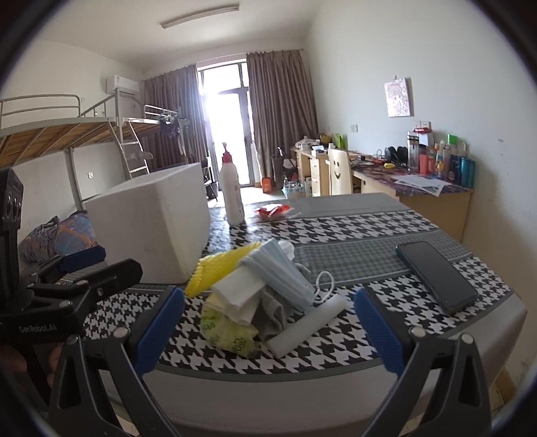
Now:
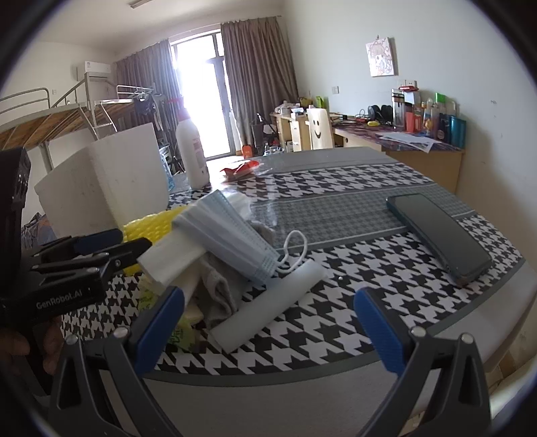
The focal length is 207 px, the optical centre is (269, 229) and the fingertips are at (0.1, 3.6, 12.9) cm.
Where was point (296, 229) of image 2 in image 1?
[325, 270]
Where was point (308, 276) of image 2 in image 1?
[335, 306]
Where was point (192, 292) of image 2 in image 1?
[253, 314]
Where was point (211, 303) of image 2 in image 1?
[266, 322]
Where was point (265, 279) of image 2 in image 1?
[306, 307]
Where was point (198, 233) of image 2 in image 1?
[261, 271]
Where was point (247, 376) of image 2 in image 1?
[293, 374]
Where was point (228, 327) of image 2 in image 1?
[279, 340]
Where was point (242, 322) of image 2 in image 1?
[288, 336]
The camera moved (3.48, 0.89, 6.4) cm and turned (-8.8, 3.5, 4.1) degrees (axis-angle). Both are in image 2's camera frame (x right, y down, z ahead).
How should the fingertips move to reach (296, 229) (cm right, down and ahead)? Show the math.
Same point in image 1: (325, 270)
Lens distortion: too large to triangulate
Estimated depth ≈ 23.9 cm
Right of the camera = (x - centre x) * depth / focal length = (296 - 269) * 23.9 / 207 = 3.1 cm
Down from the camera = (y - centre y) * depth / focal length = (229 - 229) * 23.9 / 207 = 0.0 cm
Offset = (right, down, depth) - fingertips = (3.1, 0.0, 23.9) - (0.1, 3.6, 12.9) = (3.0, -3.6, 11.0) cm
Between the fingers? no
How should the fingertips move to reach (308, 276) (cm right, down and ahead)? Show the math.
Same point in image 1: (335, 306)
Lens distortion: too large to triangulate
Estimated depth ≈ 16.5 cm
Right of the camera ≈ 3.3 cm
Down from the camera ≈ 3.9 cm
Offset = (right, down, depth) - fingertips = (3.3, 3.9, 16.5) - (0.1, 3.6, 12.9) = (3.2, 0.3, 3.6) cm
Between the fingers? no
